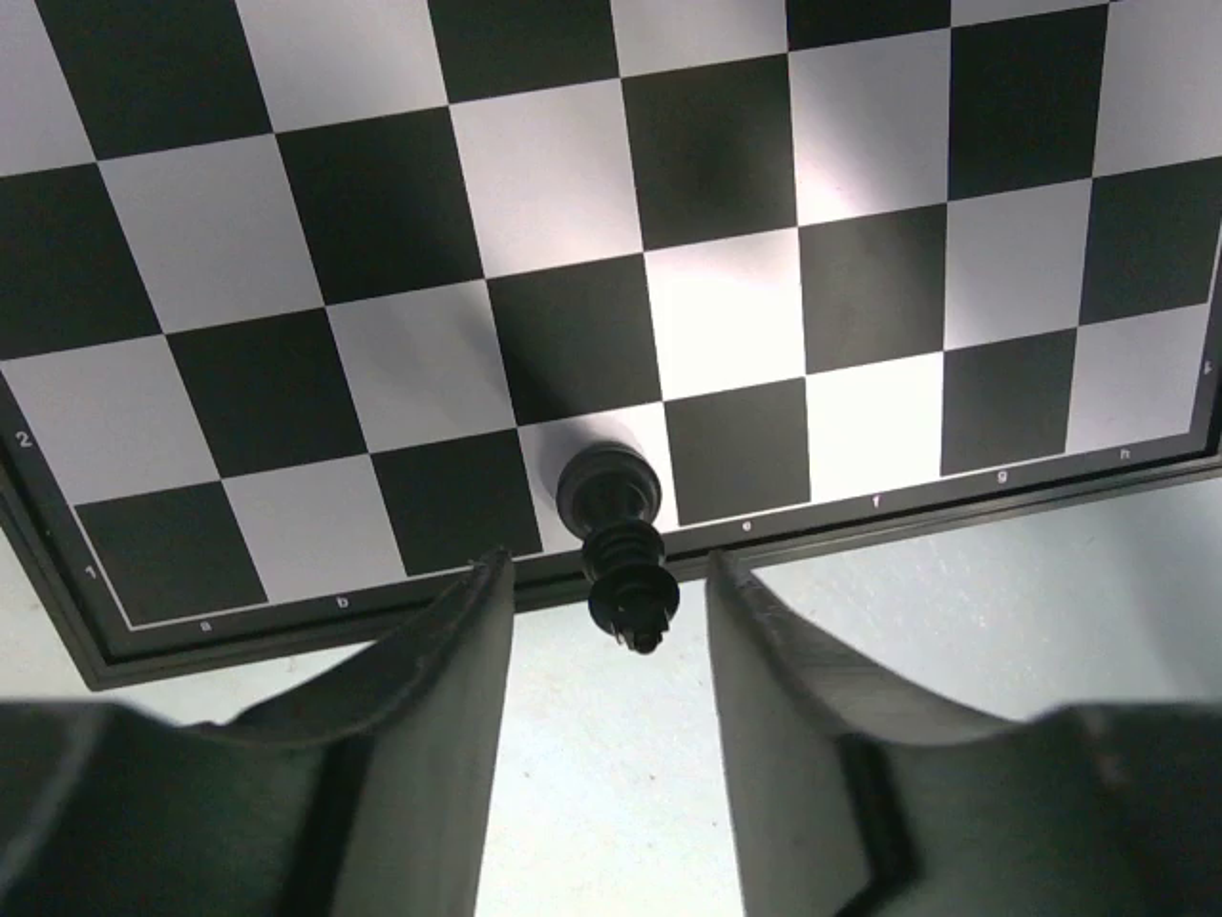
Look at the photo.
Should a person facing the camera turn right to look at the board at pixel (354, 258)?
yes

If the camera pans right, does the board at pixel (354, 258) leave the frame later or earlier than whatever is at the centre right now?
earlier

